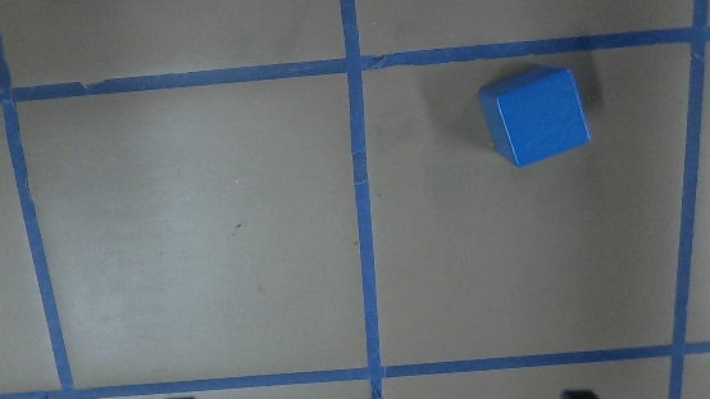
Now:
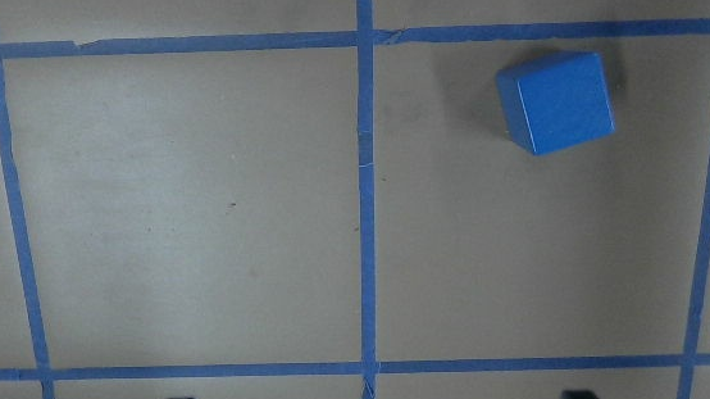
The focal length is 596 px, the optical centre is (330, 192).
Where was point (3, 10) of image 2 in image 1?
[14, 57]
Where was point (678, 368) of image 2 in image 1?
[669, 358]
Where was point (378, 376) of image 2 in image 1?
[385, 380]
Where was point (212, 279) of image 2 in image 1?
[222, 297]
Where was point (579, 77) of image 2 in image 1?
[554, 93]
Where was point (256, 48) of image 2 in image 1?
[252, 79]
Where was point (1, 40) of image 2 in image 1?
[14, 85]
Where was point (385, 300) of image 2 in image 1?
[386, 309]
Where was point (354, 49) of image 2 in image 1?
[344, 75]
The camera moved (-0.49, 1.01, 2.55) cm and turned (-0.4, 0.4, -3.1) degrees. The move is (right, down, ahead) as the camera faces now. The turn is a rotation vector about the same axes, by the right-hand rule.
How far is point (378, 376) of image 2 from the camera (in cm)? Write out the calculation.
Match in image 1: (385, 380)
Lens distortion: small
Without the rotation = (385, 380) rotated by (0.4, -0.4, 3.1) degrees = (371, 378)
Disparity in x = 371 - 378 = -7 px, too small to triangulate
Depth by eye ≈ 44.9 cm
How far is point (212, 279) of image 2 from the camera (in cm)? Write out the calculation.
Match in image 1: (222, 297)
Lens distortion: small
Without the rotation = (222, 297) rotated by (0.4, -0.4, 3.1) degrees = (212, 287)
Disparity in y = 287 - 279 = 8 px, too small to triangulate
Depth by eye ≈ 43.1 cm
